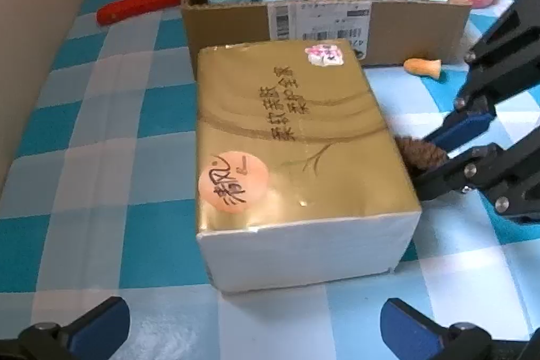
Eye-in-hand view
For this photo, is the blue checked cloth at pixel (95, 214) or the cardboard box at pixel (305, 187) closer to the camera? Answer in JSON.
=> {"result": "cardboard box"}
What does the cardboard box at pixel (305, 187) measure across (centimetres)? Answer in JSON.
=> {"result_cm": 9.0}
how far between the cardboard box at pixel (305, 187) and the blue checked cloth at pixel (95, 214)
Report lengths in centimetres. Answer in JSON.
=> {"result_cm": 14.3}
